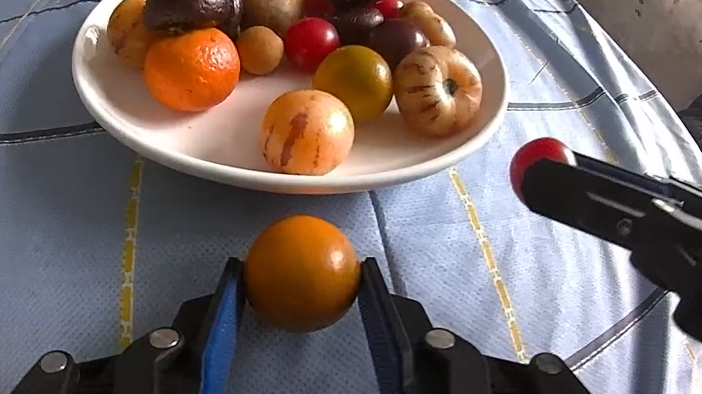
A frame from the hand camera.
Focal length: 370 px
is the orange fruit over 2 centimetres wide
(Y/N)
Y
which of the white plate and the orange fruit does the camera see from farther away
The white plate
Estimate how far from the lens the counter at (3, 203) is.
About 14.7 centimetres
